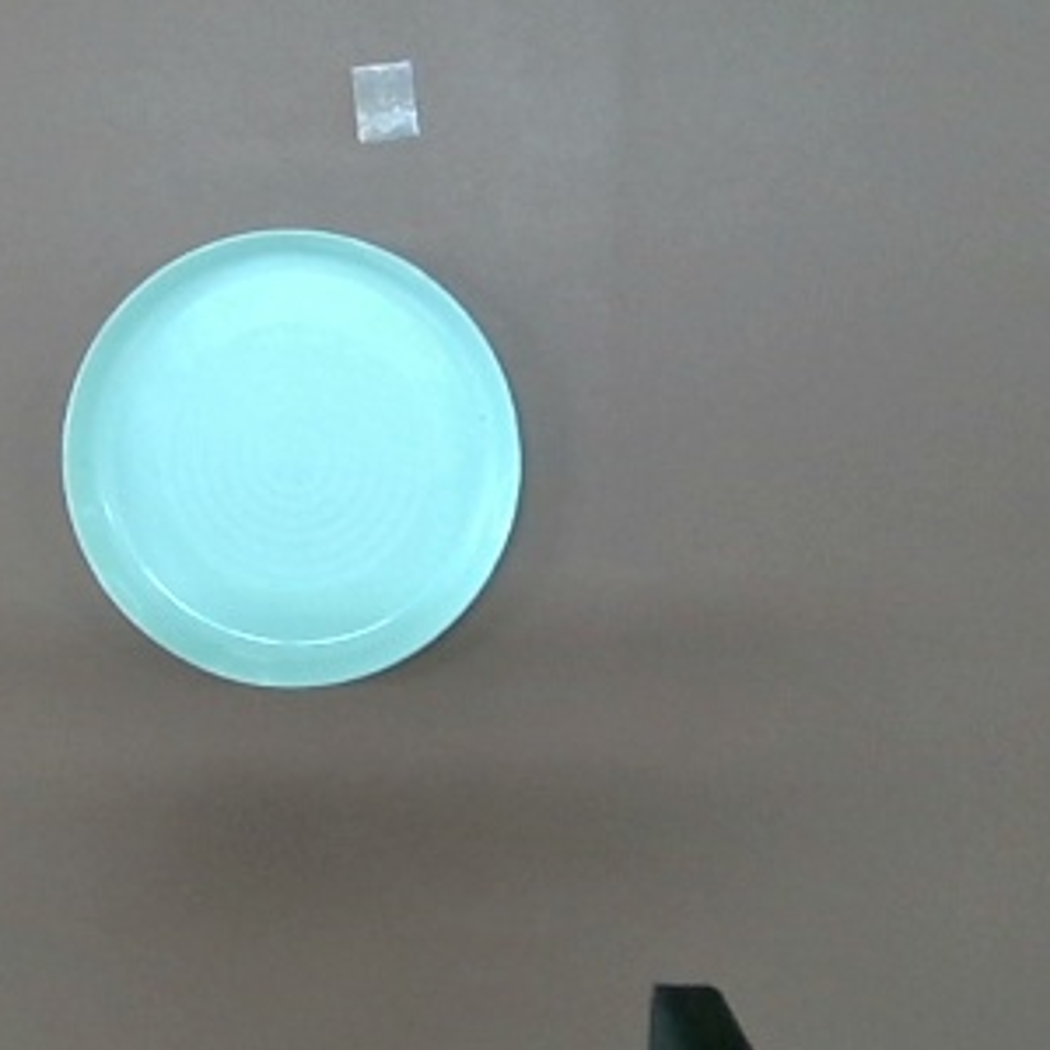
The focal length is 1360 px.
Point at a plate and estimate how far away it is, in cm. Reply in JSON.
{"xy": [292, 439], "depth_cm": 55.5}
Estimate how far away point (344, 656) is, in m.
0.554
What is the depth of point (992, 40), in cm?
52.1
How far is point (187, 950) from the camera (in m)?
0.588
